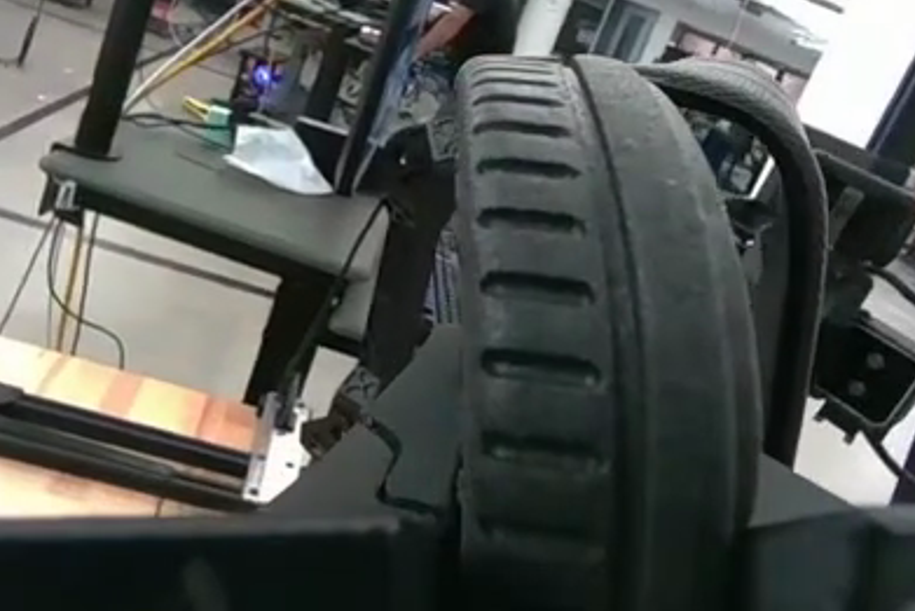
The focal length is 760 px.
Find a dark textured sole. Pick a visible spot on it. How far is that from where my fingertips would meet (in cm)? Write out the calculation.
Where the fingertips would meet: pixel (512, 359), depth ≈ 11.0 cm
Dark textured sole: pixel (609, 431), depth ≈ 6.4 cm
Ahead = object depth − fingertip depth = 6.4 − 11.0 = -4.6 cm
Right of the fingertips ≈ 0.4 cm
Down from the fingertips ≈ -0.2 cm
Total distance = √(ahead² + right² + down²) = √((-4.6)² + 0.4² + (-0.2)²) = 4.6 cm
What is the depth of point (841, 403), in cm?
40.9
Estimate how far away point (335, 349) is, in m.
1.059
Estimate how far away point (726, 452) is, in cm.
6.4
